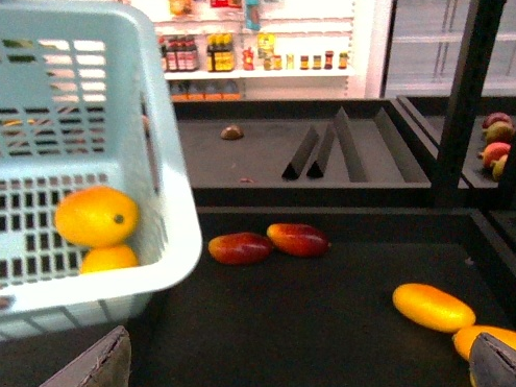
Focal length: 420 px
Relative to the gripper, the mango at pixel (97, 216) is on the left.
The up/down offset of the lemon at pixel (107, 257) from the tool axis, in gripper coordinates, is 0.14m down.
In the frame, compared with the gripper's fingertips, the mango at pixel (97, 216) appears higher.
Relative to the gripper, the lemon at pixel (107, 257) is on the left.
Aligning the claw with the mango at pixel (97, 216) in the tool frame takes 0.17m to the left and 0.10m down.
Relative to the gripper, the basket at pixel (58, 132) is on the left.
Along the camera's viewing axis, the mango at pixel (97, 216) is 0.41m out.
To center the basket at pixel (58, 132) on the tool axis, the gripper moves 0.23m to the left and 0.04m down.
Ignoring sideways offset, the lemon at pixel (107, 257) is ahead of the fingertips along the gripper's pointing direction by 0.28m.
